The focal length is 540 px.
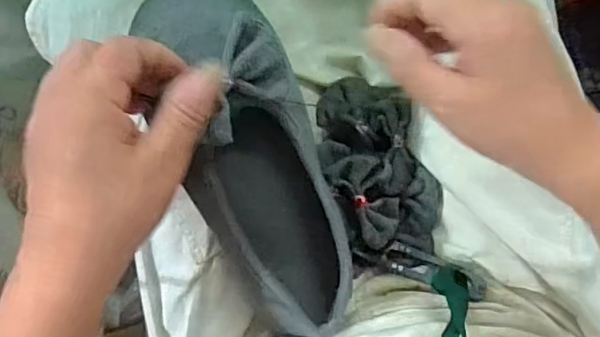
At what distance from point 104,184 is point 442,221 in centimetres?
24.8

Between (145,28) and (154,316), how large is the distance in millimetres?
211

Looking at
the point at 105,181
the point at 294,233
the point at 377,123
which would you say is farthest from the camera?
the point at 377,123

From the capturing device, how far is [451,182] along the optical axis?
1.308 feet

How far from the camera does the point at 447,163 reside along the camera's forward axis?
0.40 meters

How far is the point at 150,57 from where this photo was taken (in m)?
0.29

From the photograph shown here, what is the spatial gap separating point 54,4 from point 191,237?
18.5cm

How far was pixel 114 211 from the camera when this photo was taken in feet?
0.85

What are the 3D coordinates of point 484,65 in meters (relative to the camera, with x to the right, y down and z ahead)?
(0.090, -0.050, 0.259)

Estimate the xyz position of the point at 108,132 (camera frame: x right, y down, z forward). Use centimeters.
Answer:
(-8.9, -1.7, 25.9)

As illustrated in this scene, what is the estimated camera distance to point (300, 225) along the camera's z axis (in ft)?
1.21

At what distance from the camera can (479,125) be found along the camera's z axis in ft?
0.87

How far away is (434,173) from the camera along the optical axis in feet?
1.32

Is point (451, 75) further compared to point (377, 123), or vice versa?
point (377, 123)

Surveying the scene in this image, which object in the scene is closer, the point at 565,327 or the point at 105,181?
the point at 105,181

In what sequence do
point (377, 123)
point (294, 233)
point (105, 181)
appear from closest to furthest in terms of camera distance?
1. point (105, 181)
2. point (294, 233)
3. point (377, 123)

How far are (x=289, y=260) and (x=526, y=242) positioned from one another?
6.76 inches

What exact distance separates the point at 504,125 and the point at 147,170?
175 mm

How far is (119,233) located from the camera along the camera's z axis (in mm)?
263

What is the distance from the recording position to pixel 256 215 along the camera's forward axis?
368mm

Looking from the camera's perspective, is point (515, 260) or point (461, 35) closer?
point (461, 35)

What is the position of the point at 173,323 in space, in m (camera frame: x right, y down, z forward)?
(-0.092, 0.113, 0.403)

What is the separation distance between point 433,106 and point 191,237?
0.20 meters
